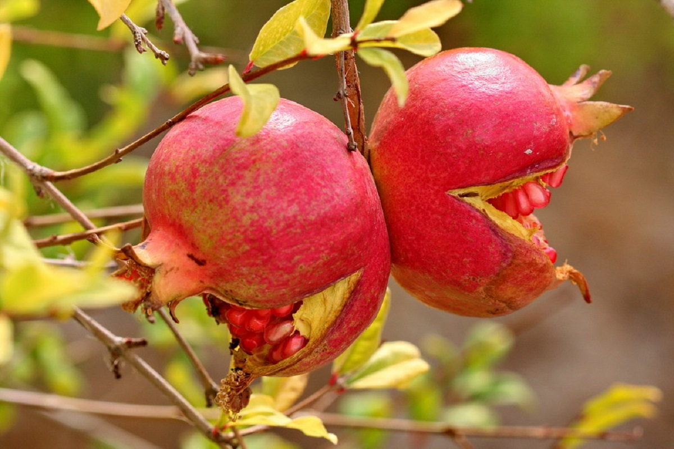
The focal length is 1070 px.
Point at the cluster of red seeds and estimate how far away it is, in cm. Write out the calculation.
Location: (260, 328)
Edge pixels: (206, 303), (304, 346)
Size in the image = √((304 - 206)² + (346 - 303)²) = 107 px
True size ≈ 3.2 cm
Depth = focal length × true size / size in the image = 1070 × 3.2 / 107 = 32.0 cm
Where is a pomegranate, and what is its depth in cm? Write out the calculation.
Location: (263, 237)
Edge pixels: (196, 113), (331, 358)
Size in the image = √((331 - 196)² + (358 - 113)²) = 280 px
True size ≈ 8.0 cm
Depth = focal length × true size / size in the image = 1070 × 8.0 / 280 = 30.6 cm
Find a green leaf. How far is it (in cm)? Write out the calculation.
Location: (280, 420)
Edge pixels: (241, 411), (336, 436)
Size in the image = √((336 - 241)² + (436 - 411)²) = 98 px
True size ≈ 3.3 cm
Depth = focal length × true size / size in the image = 1070 × 3.3 / 98 = 36.0 cm
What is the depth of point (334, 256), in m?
0.305
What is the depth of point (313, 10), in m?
0.314
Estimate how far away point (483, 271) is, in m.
0.329
